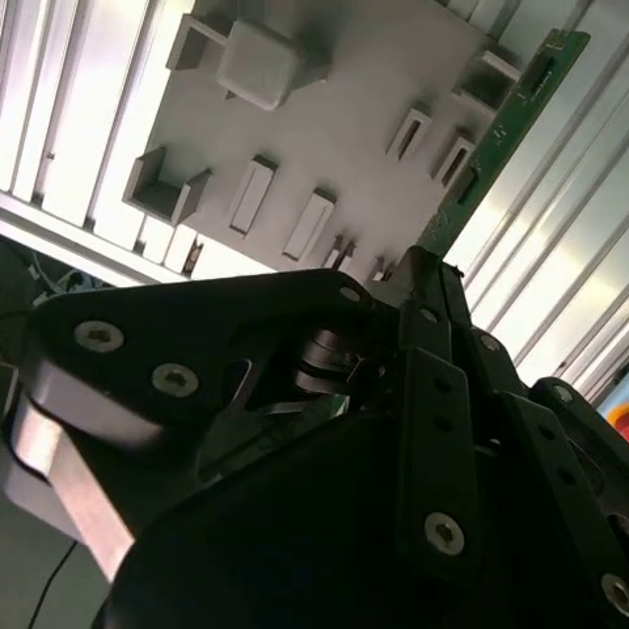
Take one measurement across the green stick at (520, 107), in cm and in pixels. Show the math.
True span ≈ 8.3 cm
Edge pixels: (427, 247), (573, 30)
Span in pixels = √((573 - 427)² + (247 - 30)²) = 262 px
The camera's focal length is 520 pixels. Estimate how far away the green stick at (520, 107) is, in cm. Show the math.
Distance = focal length × true span / span in pixels = 520 × 8.3 / 262 = 16.5 cm
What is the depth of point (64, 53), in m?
0.342
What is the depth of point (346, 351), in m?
0.115
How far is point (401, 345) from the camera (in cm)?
11.1
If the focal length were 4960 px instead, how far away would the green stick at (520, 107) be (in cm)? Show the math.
Distance = focal length × true span / span in pixels = 4960 × 8.3 / 262 = 157.1 cm
